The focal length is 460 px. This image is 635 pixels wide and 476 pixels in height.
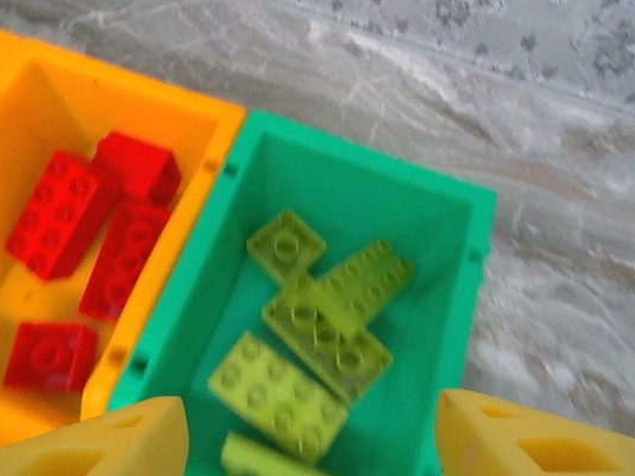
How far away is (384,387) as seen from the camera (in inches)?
9.51

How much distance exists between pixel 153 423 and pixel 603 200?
0.319 meters

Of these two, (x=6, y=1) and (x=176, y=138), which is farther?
(x=6, y=1)

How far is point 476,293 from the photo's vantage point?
0.190m

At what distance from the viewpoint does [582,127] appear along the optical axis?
0.326 metres

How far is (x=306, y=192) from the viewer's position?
0.779ft

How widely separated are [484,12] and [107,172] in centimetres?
27.2

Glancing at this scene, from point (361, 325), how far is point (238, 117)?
0.375 ft

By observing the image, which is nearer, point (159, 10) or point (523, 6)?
point (523, 6)

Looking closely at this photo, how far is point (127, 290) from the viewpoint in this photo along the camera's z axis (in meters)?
0.233

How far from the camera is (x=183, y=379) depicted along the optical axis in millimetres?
216

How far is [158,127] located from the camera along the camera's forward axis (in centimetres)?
23.8

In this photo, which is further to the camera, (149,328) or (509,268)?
(509,268)

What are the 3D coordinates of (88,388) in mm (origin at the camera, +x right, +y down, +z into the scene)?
(-83, 55, 164)

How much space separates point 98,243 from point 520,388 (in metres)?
0.250

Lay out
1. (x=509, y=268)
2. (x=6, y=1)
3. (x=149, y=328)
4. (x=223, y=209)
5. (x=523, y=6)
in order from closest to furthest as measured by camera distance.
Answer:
1. (x=149, y=328)
2. (x=223, y=209)
3. (x=509, y=268)
4. (x=523, y=6)
5. (x=6, y=1)

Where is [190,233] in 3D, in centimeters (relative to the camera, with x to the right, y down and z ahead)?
(-5.4, -0.2, 19.2)

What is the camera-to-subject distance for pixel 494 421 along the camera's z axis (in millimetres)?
76

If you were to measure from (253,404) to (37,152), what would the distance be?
0.175 meters

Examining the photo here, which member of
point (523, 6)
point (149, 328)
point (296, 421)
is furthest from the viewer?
point (523, 6)

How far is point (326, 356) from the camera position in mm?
229

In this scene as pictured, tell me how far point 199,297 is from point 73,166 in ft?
0.331

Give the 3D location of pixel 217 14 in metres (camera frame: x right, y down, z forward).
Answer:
(-0.075, -0.167, 0.342)
